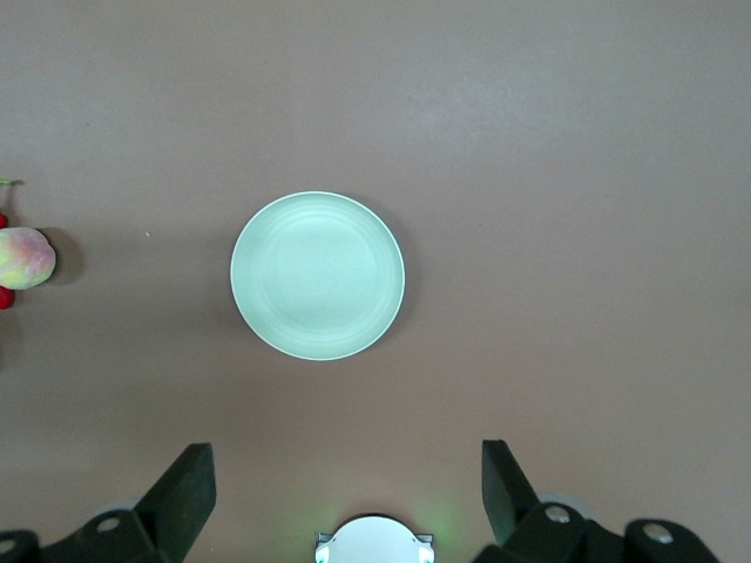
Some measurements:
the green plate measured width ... 9 in
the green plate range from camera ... 24 in
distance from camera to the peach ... 22 in
